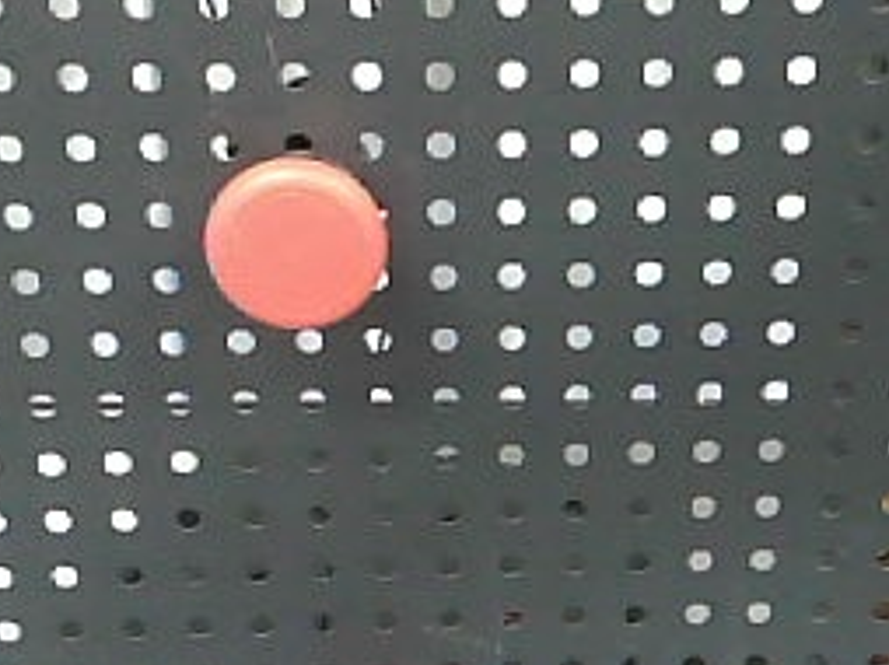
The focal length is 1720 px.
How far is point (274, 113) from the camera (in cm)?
37.7
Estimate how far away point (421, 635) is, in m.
0.439
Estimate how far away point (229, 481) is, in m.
0.417
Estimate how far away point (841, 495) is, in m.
0.423
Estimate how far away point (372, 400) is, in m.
0.409
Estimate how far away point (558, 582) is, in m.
0.434
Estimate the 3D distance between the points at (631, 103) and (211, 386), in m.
0.118
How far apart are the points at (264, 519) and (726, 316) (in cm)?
12.3
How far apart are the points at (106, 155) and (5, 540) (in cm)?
10.3
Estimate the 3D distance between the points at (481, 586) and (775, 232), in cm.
11.5
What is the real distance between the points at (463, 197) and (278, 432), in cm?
7.4
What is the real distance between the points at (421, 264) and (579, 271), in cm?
3.6
